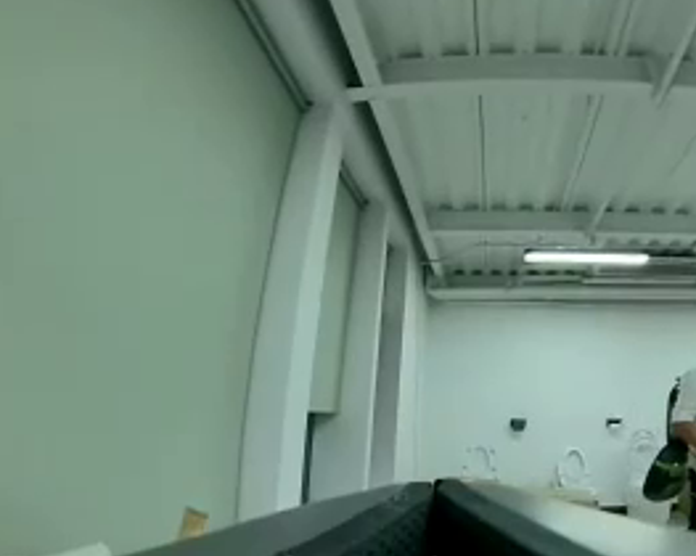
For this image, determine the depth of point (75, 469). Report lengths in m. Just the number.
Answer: 0.763
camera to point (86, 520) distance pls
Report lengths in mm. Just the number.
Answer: 759
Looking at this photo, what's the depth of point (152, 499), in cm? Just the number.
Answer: 95.6
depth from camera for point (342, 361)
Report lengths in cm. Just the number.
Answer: 227.7
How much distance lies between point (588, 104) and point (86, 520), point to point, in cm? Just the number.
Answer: 263.0
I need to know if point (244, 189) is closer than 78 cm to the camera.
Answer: No
